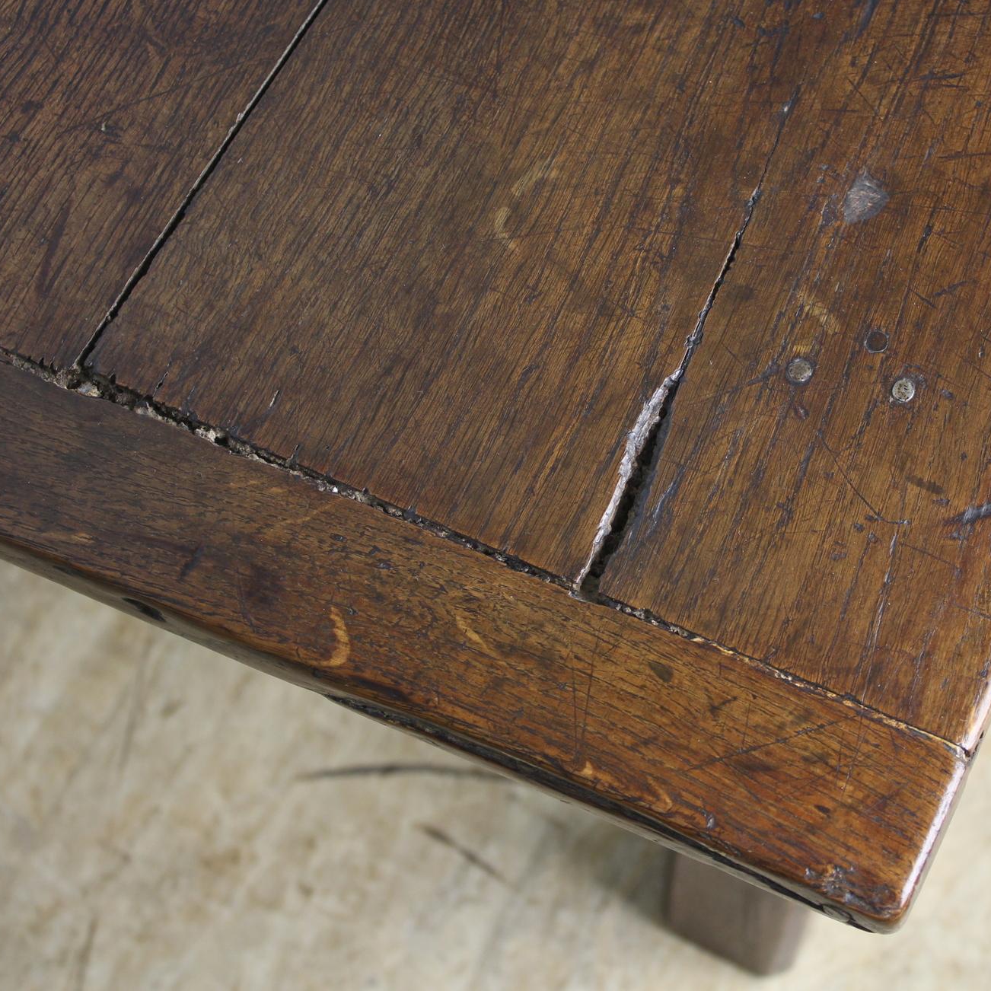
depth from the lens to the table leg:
894 mm.
